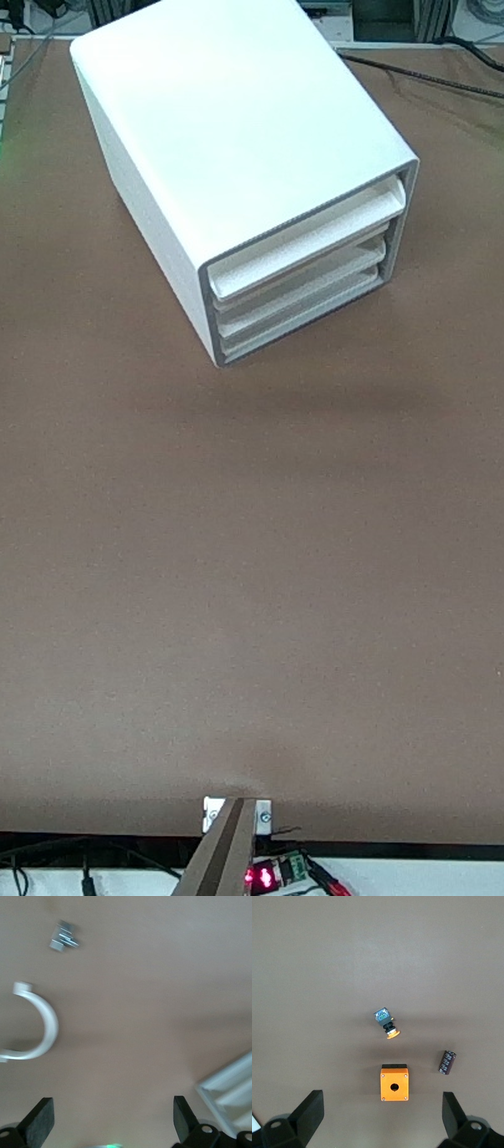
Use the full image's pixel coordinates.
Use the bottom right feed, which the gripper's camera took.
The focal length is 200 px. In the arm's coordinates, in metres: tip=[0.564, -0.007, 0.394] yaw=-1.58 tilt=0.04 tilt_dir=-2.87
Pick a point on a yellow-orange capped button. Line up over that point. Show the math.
Yellow-orange capped button: pixel (387, 1024)
Where the gripper would land: (391, 1024)
Gap right in the picture ≈ -0.009 m
Gap up in the picture ≈ 0.002 m
Picture right, in the arm's axes = (cos(yaw), sin(yaw)) = (cos(-1.58), sin(-1.58)) = (-0.009, -1.000)
Picture up, in the arm's axes = (-sin(yaw), cos(yaw)) = (1.000, -0.009)
Move = gap right × picture right + gap up × picture up = -0.009 × (-0.009, -1.000) + 0.002 × (1.000, -0.009) = (0.002, 0.009) m
Target = tip + move = (0.564, -0.007) + (0.002, 0.009) = (0.566, 0.002) m
Length of the move = √(0.002² + 0.009²) = 0.009 m
Lined up before moving (within 0.02 m)? 0.009 < 0.02, so yes
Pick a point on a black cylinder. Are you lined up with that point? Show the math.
Black cylinder: pixel (447, 1062)
Where the gripper would land: (391, 1024)
Gap right in the picture ≈ 0.152 m
Gap up in the picture ≈ -0.108 m
Picture right, in the arm's axes = (cos(yaw), sin(yaw)) = (cos(-1.58), sin(-1.58)) = (-0.009, -1.000)
Picture up, in the arm's axes = (-sin(yaw), cos(yaw)) = (1.000, -0.009)
Move = gap right × picture right + gap up × picture up = 0.152 × (-0.009, -1.000) + (-0.108) × (1.000, -0.009) = (-0.109, -0.151) m
Target = tip + move = (0.564, -0.007) + (-0.109, -0.151) = (0.455, -0.158) m
Length of the move = √((-0.109)² + (-0.151)²) = 0.186 m
Lined up (within 0.02 m)? 0.186 ≥ 0.02, so no
